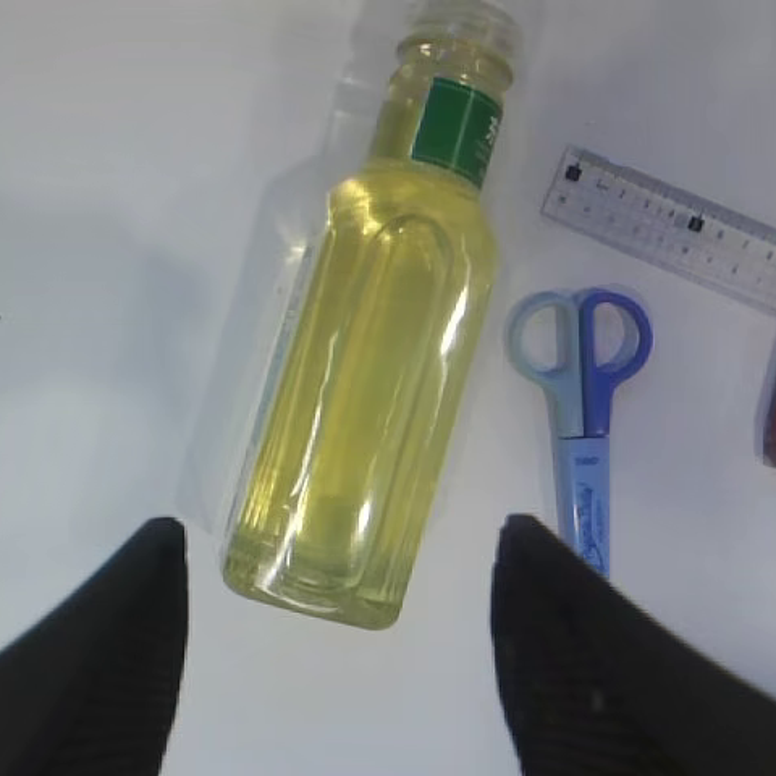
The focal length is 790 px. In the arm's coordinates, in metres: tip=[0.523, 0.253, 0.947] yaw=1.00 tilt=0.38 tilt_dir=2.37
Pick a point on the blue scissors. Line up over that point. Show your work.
Blue scissors: pixel (581, 387)
Where the gripper would land: (302, 466)
Gap right in the image: about 0.107 m
Gap up in the image: about 0.024 m
Image right, in the arm's axes = (cos(yaw), sin(yaw)) = (cos(1.00), sin(1.00)) = (0.540, 0.841)
Image up, in the arm's axes = (-sin(yaw), cos(yaw)) = (-0.841, 0.540)
Move = gap right * image right + gap up * image up = 0.107 * (0.540, 0.841) + 0.024 * (-0.841, 0.540) = (0.038, 0.103) m
Target = tip + move = (0.523, 0.253) + (0.038, 0.103) = (0.561, 0.356) m
Length of the move = sqrt(0.038^2 + 0.103^2) = 0.110 m
Already lined up (within 0.02 m)? 0.110 >= 0.02, so no
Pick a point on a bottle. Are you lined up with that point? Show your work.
Bottle: pixel (354, 421)
Where the gripper would land: (302, 466)
Gap right in the image: about 0.016 m
Gap up in the image: about 0.014 m
Image right, in the arm's axes = (cos(yaw), sin(yaw)) = (cos(1.00), sin(1.00)) = (0.540, 0.841)
Image up, in the arm's axes = (-sin(yaw), cos(yaw)) = (-0.841, 0.540)
Move = gap right * image right + gap up * image up = 0.016 * (0.540, 0.841) + 0.014 * (-0.841, 0.540) = (-0.003, 0.021) m
Target = tip + move = (0.523, 0.253) + (-0.003, 0.021) = (0.520, 0.274) m
Length of the move = sqrt((-0.003)^2 + 0.021^2) = 0.021 m
Lined up (within 0.02 m)? 0.021 >= 0.02, so no
